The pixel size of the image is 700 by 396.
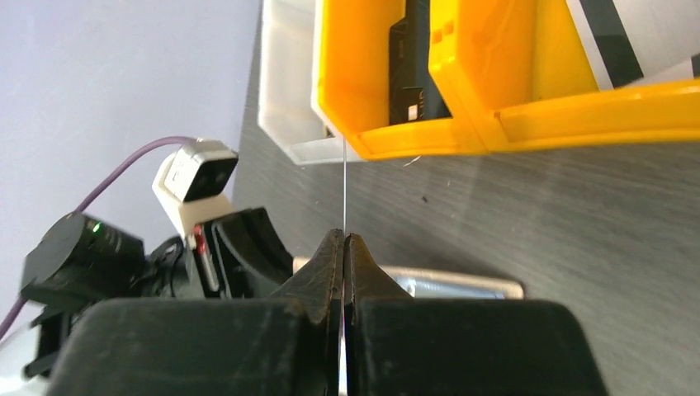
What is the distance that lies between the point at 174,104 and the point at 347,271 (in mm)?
641

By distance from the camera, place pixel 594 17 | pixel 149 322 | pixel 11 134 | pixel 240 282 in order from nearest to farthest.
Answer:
pixel 149 322 → pixel 594 17 → pixel 240 282 → pixel 11 134

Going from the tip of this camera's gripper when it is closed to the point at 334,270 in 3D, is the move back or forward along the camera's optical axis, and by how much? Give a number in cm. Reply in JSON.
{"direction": "back", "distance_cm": 5.1}

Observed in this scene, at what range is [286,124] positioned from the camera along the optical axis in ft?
1.26

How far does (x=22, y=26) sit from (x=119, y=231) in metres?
0.43

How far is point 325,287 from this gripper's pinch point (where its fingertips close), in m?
0.06

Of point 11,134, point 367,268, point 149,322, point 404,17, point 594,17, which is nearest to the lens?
point 149,322

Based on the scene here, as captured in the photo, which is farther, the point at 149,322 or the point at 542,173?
the point at 542,173

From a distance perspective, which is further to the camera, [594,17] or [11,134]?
[11,134]

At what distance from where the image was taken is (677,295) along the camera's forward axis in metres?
0.17

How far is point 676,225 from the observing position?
168mm

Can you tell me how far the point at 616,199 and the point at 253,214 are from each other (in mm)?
242

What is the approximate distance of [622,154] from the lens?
18.6 cm

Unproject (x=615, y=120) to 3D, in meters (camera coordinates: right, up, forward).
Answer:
(0.116, 0.035, 0.156)

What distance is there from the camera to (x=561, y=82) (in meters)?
0.21

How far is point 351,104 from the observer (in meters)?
0.29

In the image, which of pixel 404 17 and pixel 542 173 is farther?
pixel 404 17

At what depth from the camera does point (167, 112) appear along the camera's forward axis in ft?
2.05

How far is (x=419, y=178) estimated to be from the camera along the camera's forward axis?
0.30m

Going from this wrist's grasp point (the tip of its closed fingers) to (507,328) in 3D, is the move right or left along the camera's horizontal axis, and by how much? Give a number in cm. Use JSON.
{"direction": "right", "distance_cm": 1.7}

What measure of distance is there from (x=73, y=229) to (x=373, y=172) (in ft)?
0.81

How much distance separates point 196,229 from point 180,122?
46.3 cm

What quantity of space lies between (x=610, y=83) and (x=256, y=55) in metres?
0.53

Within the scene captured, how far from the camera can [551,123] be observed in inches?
6.86

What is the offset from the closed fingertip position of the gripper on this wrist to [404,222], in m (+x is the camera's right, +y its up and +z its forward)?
(0.048, -0.003, 0.162)

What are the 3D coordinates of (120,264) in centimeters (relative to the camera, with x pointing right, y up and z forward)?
(-17.7, -5.0, 27.1)

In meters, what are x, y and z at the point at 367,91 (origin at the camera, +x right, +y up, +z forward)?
(0.013, 0.088, 0.294)
